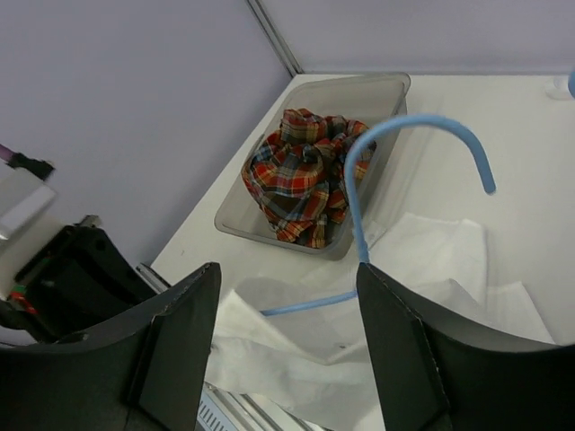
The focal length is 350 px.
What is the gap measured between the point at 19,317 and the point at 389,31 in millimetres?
838

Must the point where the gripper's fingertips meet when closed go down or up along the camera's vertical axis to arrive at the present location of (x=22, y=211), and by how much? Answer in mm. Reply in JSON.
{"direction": "up", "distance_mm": 23}

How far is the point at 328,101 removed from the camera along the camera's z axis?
0.840 meters

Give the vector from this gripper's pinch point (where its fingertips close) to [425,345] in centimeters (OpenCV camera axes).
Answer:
(3.0, 0.8, -7.5)

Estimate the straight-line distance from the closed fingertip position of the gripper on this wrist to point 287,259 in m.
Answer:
0.554

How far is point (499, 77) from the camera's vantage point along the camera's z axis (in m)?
0.691

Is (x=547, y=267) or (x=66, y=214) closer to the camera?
(x=547, y=267)

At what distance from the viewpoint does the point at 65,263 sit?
219mm

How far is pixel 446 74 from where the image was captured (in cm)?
78.0

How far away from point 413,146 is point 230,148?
535 mm

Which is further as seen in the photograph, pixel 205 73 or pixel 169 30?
pixel 205 73

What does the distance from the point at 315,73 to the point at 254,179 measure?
0.562 meters

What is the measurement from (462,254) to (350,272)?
0.181 metres

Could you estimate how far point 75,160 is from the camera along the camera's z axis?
29.66 inches

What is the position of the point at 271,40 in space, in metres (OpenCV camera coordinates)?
(-0.055, -0.512, 1.003)

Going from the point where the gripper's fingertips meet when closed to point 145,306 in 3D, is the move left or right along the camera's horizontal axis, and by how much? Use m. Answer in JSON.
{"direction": "left", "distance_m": 0.038}

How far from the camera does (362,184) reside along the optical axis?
596 millimetres

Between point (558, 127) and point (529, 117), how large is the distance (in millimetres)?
51

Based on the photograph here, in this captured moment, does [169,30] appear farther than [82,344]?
Yes

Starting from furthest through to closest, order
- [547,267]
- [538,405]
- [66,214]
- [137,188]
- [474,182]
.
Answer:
1. [137,188]
2. [66,214]
3. [474,182]
4. [547,267]
5. [538,405]

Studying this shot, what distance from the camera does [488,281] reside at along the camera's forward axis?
501 millimetres

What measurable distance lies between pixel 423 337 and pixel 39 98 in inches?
32.92

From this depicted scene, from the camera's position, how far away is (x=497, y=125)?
634 millimetres

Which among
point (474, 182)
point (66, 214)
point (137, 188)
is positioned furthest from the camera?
point (137, 188)

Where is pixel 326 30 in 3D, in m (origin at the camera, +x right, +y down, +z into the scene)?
(0.090, -0.478, 0.883)

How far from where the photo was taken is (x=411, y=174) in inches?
26.26

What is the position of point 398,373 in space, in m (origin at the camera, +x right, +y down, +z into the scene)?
(0.029, 0.041, 0.093)
